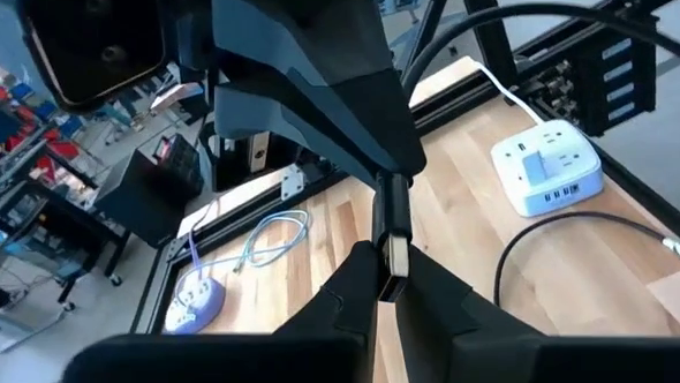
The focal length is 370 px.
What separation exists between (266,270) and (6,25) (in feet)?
1.817

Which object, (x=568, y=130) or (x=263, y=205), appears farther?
(x=263, y=205)

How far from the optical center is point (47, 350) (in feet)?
9.639

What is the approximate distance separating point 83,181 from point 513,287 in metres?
4.168

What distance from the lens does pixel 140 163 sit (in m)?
3.197

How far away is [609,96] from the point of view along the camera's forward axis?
620 millimetres

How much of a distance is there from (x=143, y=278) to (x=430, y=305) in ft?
10.834

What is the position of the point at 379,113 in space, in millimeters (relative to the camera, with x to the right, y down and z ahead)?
(12, -23, 112)

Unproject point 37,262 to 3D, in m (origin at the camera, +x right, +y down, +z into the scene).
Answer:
(-2.497, 0.586, 3.137)

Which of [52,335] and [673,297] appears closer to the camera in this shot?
[673,297]

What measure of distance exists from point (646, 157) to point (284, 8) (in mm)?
1553

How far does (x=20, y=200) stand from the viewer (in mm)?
3043

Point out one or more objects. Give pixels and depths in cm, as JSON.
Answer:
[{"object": "white charger hub", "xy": [546, 166], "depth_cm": 42.0}]

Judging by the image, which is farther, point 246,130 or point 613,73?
point 613,73

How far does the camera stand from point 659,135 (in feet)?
4.151

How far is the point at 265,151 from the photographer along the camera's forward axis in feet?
0.665

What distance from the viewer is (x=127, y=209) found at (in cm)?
293.1

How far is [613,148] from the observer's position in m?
1.330
